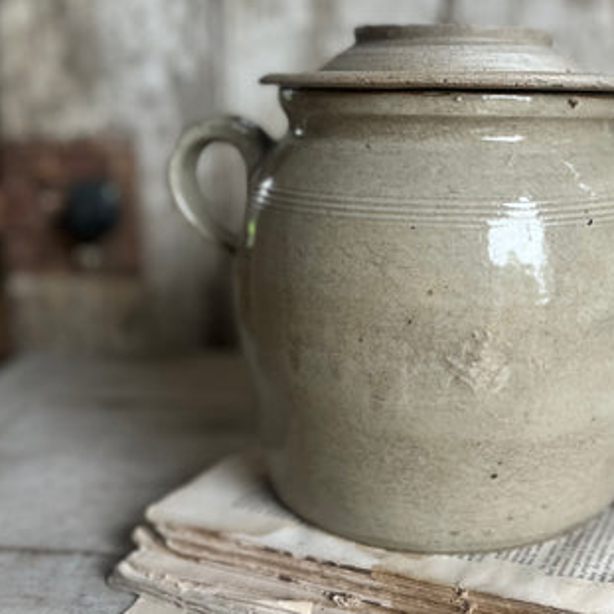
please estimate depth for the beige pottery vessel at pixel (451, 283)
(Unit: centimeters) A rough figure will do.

approx. 64 cm

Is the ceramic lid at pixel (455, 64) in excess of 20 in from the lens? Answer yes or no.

yes

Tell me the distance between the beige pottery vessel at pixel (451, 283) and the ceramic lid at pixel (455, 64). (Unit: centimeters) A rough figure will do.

approx. 10 cm

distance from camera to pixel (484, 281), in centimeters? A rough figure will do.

approx. 64 cm

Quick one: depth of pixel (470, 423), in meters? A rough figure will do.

approx. 0.66 m

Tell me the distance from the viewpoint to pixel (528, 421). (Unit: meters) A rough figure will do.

approx. 0.66 m

